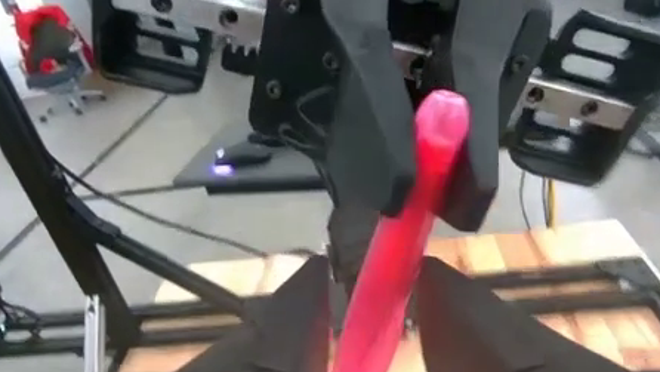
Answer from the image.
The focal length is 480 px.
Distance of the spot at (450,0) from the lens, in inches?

5.8 in.

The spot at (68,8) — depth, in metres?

5.323 m.

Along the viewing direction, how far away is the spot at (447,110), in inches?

3.7 in.

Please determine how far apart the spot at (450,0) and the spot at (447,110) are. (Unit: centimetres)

7.0 cm.

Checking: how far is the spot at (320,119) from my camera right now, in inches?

5.5 in.

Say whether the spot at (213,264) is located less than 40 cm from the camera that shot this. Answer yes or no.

No.

